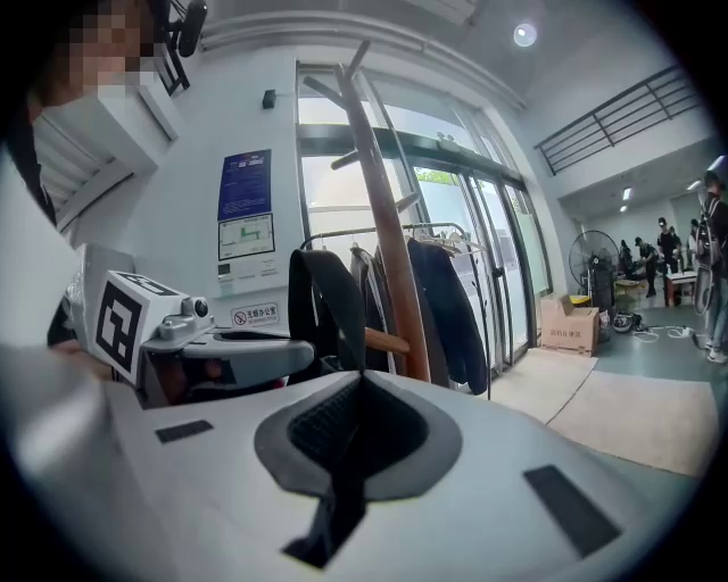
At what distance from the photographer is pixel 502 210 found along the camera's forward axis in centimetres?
182.1

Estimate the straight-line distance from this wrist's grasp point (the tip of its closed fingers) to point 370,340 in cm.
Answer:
6.2

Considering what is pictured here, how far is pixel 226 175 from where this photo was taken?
709mm

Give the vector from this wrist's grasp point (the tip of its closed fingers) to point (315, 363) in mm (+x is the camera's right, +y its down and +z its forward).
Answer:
(-35, 11, 30)

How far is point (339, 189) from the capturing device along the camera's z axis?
1261mm

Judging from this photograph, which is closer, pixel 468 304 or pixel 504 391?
pixel 468 304

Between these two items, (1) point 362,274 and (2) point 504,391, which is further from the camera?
(2) point 504,391

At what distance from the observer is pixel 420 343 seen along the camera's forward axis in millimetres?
189

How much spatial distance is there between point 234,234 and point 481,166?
2743mm

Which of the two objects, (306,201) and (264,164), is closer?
(264,164)

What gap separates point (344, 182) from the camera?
1280mm

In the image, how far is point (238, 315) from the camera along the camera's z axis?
0.730 m

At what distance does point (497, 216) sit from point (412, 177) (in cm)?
131.5

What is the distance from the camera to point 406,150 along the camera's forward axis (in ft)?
4.599

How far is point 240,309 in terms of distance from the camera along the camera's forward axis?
0.732 meters

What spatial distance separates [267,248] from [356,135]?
0.714 m

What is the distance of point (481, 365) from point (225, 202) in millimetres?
1457

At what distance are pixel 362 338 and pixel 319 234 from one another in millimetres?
786

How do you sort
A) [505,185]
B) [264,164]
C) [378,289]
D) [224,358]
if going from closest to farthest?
[224,358] < [378,289] < [264,164] < [505,185]

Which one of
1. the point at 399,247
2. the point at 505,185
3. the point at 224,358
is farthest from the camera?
the point at 505,185

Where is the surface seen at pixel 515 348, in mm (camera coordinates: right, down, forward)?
(1900, 752, 1676)

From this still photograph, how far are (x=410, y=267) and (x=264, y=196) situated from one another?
0.935 meters

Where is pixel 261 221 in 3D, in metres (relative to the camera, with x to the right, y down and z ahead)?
(-0.520, -0.341, 0.755)

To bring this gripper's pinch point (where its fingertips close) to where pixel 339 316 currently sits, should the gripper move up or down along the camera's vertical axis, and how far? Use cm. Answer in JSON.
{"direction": "up", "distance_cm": 3.5}

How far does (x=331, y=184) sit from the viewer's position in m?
1.247

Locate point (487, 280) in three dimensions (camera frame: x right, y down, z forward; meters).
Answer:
(1.281, -0.088, 1.565)

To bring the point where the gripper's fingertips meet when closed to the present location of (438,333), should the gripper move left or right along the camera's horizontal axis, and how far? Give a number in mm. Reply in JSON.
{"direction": "right", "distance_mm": 319}
